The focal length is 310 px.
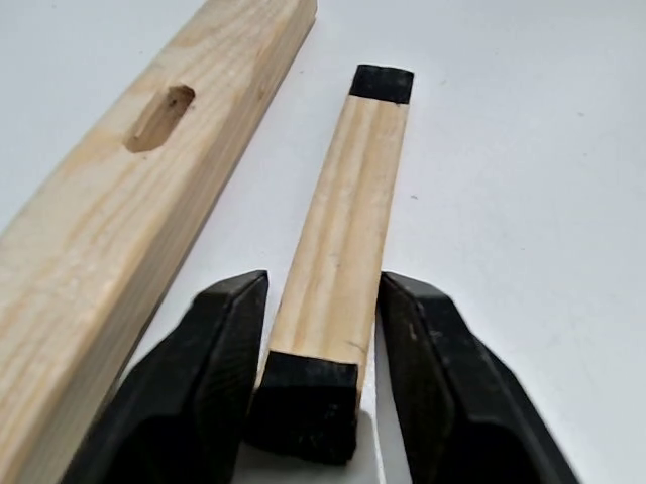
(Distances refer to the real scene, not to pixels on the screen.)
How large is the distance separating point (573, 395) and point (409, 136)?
10.7cm

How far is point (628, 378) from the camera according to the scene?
0.09 metres

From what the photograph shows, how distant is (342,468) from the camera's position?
0.262ft

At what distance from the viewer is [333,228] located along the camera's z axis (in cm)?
9.7

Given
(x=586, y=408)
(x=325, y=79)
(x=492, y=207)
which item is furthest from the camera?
(x=325, y=79)

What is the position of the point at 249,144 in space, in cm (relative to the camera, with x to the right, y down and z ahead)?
(-3.0, -4.7, 12.7)

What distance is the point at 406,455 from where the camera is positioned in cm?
7.4

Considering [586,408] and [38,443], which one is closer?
[38,443]

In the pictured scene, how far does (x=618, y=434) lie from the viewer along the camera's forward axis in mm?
84

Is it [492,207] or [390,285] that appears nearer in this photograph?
[390,285]

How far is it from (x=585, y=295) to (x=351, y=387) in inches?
3.46

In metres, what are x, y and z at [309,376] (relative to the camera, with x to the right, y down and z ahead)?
(-0.003, 0.029, 0.075)

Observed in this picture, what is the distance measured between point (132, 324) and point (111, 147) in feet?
0.19

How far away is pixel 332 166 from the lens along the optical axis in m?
0.11

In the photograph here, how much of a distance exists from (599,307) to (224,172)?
0.449 feet

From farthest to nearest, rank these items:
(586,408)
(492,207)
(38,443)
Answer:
(492,207) > (586,408) > (38,443)

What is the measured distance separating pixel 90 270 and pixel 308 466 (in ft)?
0.25

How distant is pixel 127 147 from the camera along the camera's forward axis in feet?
0.32

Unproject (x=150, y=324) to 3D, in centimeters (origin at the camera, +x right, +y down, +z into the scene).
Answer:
(-5.2, 2.0, 9.3)

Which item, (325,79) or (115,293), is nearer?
(115,293)

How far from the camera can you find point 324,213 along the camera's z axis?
10.0 centimetres

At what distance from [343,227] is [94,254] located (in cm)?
6.9

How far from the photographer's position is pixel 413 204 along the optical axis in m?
0.12
